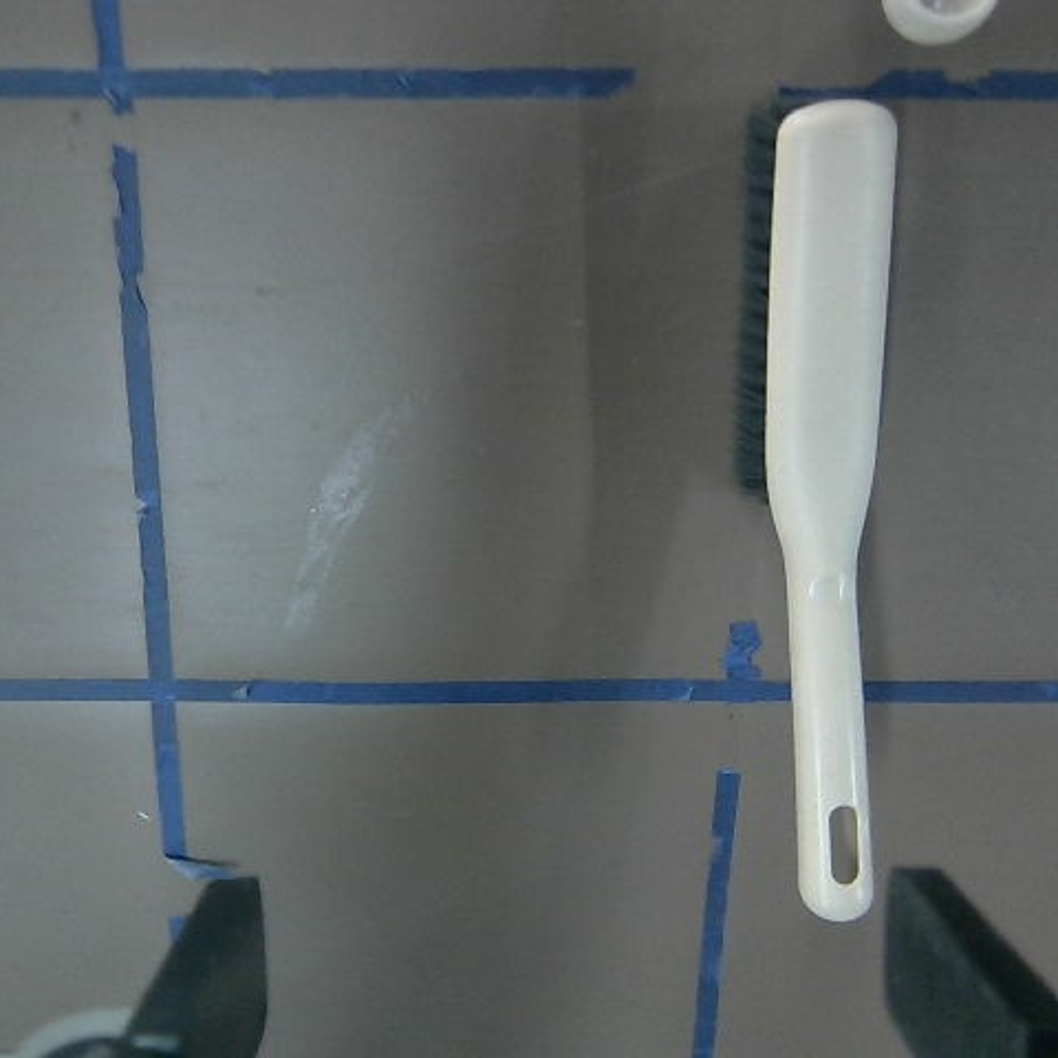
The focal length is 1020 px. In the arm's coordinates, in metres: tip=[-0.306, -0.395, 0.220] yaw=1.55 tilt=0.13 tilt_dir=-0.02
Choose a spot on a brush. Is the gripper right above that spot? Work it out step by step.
Brush: at (818, 276)
Where the gripper would land: (522, 522)
Error right in the image ≈ 0.094 m
Error up in the image ≈ 0.093 m
Image right, in the arm's axes = (cos(yaw), sin(yaw)) = (cos(1.55), sin(1.55)) = (0.021, 1.000)
Image up, in the arm's axes = (-sin(yaw), cos(yaw)) = (-1.000, 0.021)
Move = error right × image right + error up × image up = 0.094 × (0.021, 1.000) + 0.093 × (-1.000, 0.021) = (-0.091, 0.096) m
Goal = tip + move = (-0.306, -0.395) + (-0.091, 0.096) = (-0.397, -0.299) m
Length of the move = √((-0.091)² + 0.096²) = 0.132 m
Lined up (within 0.02 m)? 0.132 ≥ 0.02, so no
